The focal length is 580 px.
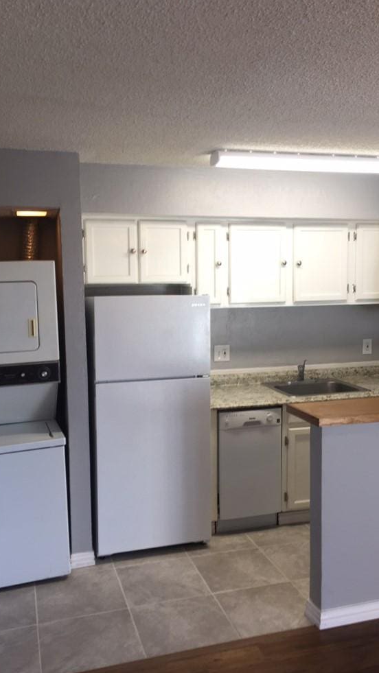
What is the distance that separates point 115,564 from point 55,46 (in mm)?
2677

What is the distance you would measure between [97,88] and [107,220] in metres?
1.34

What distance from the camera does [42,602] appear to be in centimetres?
289

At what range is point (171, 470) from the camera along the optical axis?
335cm

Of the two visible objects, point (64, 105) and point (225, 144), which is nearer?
point (64, 105)

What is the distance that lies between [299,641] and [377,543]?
567 millimetres

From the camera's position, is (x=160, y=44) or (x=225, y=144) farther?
(x=225, y=144)

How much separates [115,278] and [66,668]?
6.66ft

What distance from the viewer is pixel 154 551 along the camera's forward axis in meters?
3.43

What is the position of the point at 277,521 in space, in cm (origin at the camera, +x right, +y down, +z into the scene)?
(57, 120, 375)

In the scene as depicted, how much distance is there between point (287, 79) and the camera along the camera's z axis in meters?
2.05

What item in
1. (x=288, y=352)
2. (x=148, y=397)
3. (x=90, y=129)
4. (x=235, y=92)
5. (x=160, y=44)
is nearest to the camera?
(x=160, y=44)

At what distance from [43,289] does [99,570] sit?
159 centimetres

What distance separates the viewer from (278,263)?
377 cm

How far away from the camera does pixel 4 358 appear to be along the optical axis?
2978mm

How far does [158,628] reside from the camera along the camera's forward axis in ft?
8.73

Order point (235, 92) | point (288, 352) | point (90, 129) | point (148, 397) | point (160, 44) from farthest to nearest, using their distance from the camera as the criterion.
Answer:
point (288, 352)
point (148, 397)
point (90, 129)
point (235, 92)
point (160, 44)

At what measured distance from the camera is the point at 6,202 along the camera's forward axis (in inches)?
118

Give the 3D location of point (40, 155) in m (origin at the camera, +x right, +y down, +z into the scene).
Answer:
(-0.79, -0.96, 3.04)

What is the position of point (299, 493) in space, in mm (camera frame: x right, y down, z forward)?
(709, 1011, 3714)

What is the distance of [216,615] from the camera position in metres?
2.76

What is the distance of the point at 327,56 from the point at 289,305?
214cm
